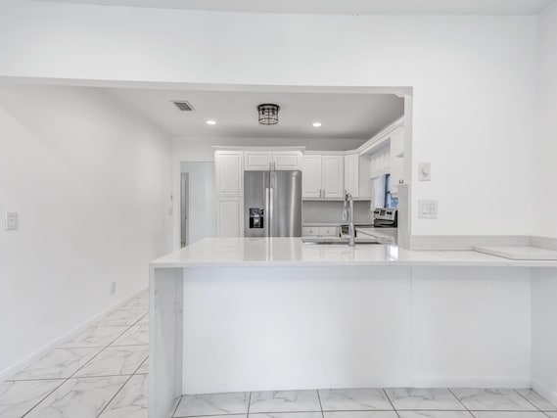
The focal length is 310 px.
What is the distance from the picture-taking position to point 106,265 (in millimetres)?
3309

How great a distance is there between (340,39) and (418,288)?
1.64m

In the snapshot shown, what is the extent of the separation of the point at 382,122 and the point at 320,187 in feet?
4.48

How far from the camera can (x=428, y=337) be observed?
6.35 ft

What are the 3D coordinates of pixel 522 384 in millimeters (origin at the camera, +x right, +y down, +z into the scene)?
(1520, 1092, 1898)

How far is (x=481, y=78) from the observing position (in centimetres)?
196

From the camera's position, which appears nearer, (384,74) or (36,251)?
(384,74)

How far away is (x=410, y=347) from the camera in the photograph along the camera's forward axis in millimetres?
1934

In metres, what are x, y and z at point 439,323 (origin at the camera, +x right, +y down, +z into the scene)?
(1.01, 0.72, 1.93)

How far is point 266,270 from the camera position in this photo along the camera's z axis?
193 centimetres

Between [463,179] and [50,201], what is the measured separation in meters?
3.06

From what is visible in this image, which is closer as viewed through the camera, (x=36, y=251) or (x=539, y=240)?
(x=539, y=240)

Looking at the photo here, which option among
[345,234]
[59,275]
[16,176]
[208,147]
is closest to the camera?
[16,176]

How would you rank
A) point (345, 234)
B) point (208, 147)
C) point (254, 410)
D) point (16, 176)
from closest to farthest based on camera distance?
point (254, 410) → point (16, 176) → point (345, 234) → point (208, 147)

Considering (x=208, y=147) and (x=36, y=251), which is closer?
(x=36, y=251)

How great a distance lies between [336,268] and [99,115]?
2.83 metres

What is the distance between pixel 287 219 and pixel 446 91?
2.97 meters

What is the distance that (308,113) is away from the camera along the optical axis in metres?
3.91

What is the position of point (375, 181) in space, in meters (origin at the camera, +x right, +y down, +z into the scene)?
(1.50, -0.42, 4.79)

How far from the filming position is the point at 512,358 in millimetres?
1913

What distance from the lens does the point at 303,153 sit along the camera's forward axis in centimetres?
498

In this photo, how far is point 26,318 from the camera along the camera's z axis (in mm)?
2300

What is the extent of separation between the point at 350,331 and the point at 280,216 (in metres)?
2.80
